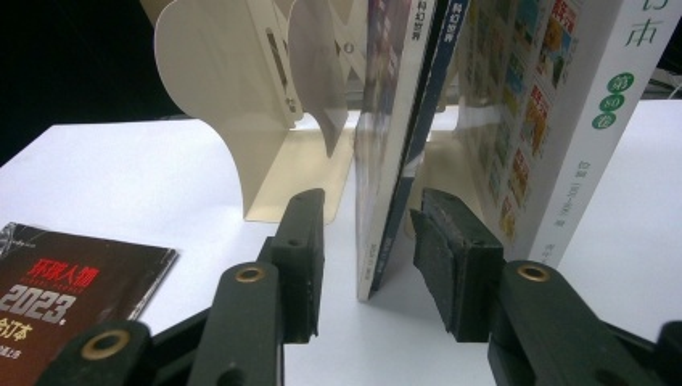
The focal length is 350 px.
The picture puts point (12, 217) at a depth of 15.2 inches.
From where the picture was taken, point (493, 312) is about 2.9 inches away.
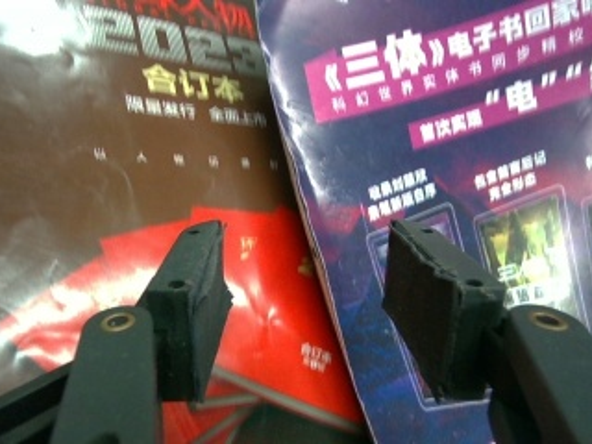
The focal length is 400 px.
The picture puts point (80, 234) at a depth of 4.3 inches.
From where the picture was taken, point (176, 65) is about 6.3 inches away.
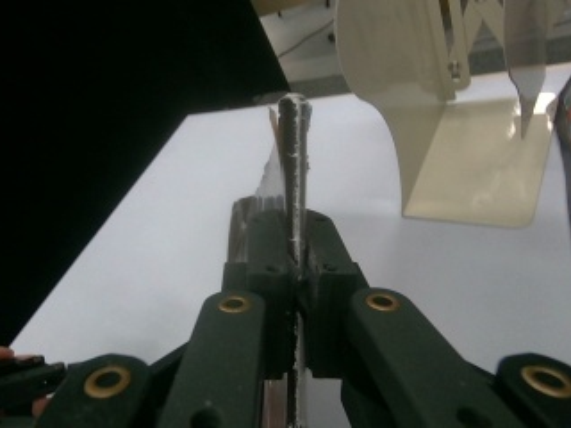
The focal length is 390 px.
The picture puts point (393, 284) at a depth of 10.9 inches.
From where the picture was taken, point (66, 131) is about 48.2 inches away.
